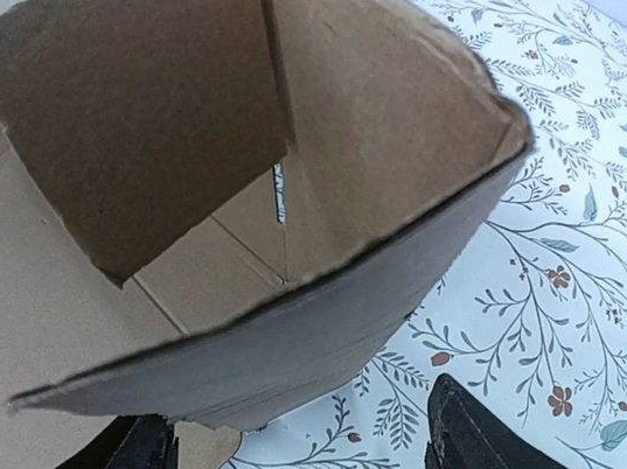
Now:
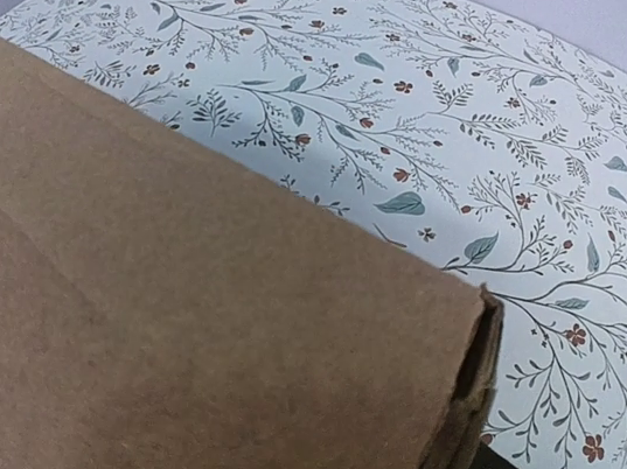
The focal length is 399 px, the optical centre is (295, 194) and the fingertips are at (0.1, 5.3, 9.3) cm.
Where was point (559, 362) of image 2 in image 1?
[536, 299]
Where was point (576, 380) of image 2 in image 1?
[552, 323]
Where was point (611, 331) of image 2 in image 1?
[599, 284]
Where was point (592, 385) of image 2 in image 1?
[569, 333]
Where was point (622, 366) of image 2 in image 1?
[607, 323]
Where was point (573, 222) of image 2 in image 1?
[574, 169]
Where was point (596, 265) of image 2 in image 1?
[592, 215]
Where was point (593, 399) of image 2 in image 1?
[569, 348]
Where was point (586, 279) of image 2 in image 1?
[579, 225]
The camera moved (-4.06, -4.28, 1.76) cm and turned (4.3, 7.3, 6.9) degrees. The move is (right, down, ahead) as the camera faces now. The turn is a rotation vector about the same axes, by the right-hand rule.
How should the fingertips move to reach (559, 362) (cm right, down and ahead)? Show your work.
Match in image 1: (536, 299)
Lens distortion: too large to triangulate
Depth by eye ≈ 19.4 cm
Right of the camera ≈ 16.3 cm
Down from the camera ≈ 10.4 cm
Offset = (right, down, depth) - fingertips = (16.3, 10.4, 19.4) - (0.1, 5.3, 9.3) = (16.2, 5.1, 10.1) cm
If I closed now, would that point be between the fingertips? no
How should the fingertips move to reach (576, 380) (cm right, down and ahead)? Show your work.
Match in image 1: (552, 323)
Lens distortion: too large to triangulate
Depth by eye ≈ 18.6 cm
Right of the camera ≈ 17.4 cm
Down from the camera ≈ 11.6 cm
Offset = (right, down, depth) - fingertips = (17.4, 11.6, 18.6) - (0.1, 5.3, 9.3) = (17.3, 6.3, 9.3) cm
If I closed now, would that point be between the fingertips? no
